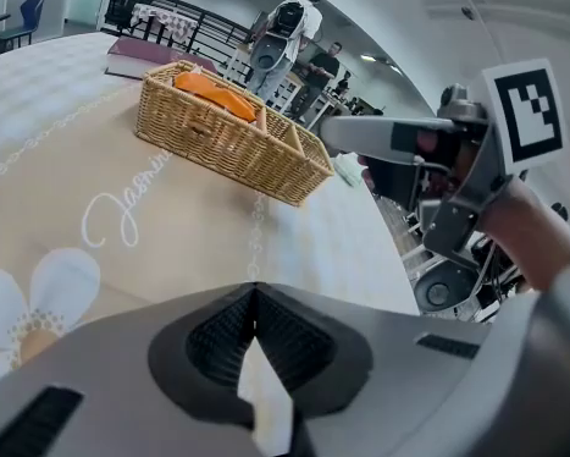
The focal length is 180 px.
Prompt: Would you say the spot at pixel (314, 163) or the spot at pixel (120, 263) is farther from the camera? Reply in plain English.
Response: Of the spot at pixel (314, 163) and the spot at pixel (120, 263), the more remote from the camera is the spot at pixel (314, 163).

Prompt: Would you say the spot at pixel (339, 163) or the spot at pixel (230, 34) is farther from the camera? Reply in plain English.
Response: Of the spot at pixel (339, 163) and the spot at pixel (230, 34), the more remote from the camera is the spot at pixel (230, 34).

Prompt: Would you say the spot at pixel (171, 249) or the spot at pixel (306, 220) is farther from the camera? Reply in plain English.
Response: Of the spot at pixel (171, 249) and the spot at pixel (306, 220), the more remote from the camera is the spot at pixel (306, 220).

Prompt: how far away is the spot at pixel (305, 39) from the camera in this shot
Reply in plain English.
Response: Seen from the camera, the spot at pixel (305, 39) lies at a depth of 1.289 meters.

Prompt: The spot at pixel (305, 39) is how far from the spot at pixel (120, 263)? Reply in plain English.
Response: Taking depth into account, the spot at pixel (120, 263) and the spot at pixel (305, 39) are 2.270 meters apart.

